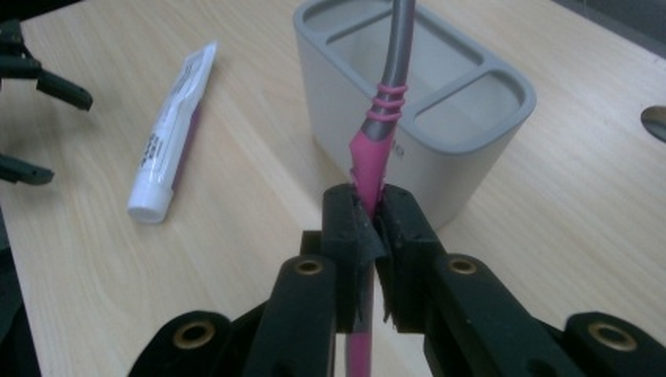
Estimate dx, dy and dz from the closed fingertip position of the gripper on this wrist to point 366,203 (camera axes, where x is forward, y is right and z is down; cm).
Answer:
(-1.5, 0.1, -0.2)

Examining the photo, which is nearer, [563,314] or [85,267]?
[563,314]

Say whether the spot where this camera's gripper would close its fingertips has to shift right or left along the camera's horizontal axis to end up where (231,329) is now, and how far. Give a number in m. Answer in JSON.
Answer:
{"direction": "left", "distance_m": 0.026}

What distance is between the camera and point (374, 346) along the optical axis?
22.3cm

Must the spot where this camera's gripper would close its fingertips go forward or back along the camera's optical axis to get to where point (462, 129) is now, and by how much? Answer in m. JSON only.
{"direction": "forward", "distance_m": 0.093}

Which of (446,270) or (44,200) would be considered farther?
(44,200)

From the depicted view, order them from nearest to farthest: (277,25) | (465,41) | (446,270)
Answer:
(446,270) → (465,41) → (277,25)

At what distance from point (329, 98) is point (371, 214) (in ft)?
0.482

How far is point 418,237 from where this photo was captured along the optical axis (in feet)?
0.252

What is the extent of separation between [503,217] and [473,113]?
0.103 m

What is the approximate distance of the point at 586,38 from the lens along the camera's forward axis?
0.373 metres

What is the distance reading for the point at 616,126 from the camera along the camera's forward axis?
31.1cm

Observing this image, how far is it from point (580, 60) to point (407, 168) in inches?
11.78

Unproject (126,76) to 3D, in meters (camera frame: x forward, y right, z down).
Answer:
(0.357, -0.217, -0.118)

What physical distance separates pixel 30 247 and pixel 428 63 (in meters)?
0.329

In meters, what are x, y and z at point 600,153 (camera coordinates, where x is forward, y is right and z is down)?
(0.296, 0.234, -0.031)

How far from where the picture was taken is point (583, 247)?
0.253 m

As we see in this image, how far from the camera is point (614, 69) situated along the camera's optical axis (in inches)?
13.68

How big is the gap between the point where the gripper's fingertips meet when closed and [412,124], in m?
0.075

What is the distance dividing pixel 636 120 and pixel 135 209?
43.9 centimetres

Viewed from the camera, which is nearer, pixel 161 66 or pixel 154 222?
pixel 154 222

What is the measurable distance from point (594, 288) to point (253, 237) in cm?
24.8

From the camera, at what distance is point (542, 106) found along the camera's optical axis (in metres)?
0.325

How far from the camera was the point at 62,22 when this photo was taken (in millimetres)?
406

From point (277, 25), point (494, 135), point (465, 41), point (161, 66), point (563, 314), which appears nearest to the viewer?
point (494, 135)

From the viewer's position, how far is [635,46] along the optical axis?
365 mm

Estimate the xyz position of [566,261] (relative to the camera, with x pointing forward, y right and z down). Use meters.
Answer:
(0.249, 0.172, 0.054)
